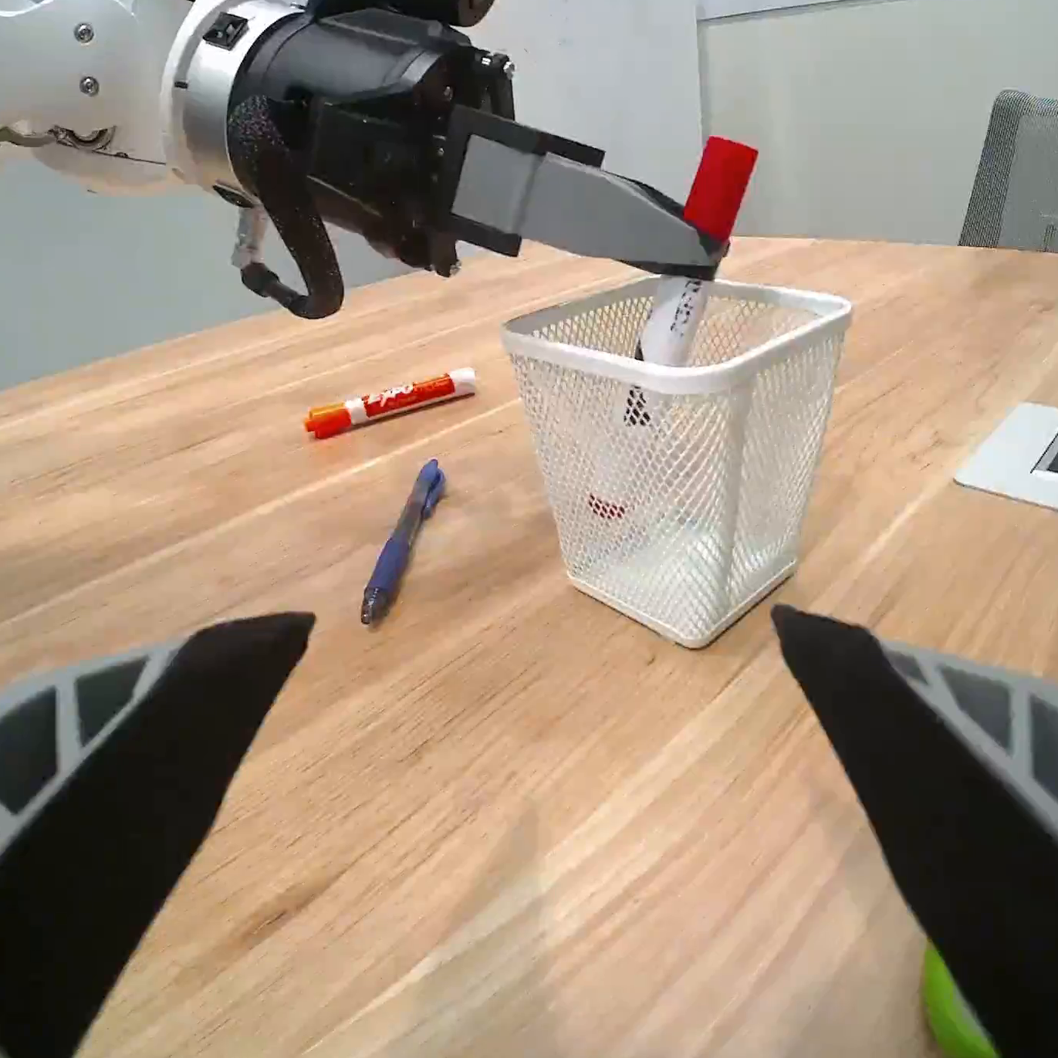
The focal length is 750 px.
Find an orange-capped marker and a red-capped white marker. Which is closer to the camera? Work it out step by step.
Orange-capped marker: at (393, 401), depth ~ 50.2 cm
Red-capped white marker: at (719, 192), depth ~ 23.0 cm
Compare the depths: 23.0 < 50.2
Closer to the camera: red-capped white marker
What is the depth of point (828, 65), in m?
2.495
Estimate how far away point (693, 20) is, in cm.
263.4
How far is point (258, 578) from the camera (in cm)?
33.6
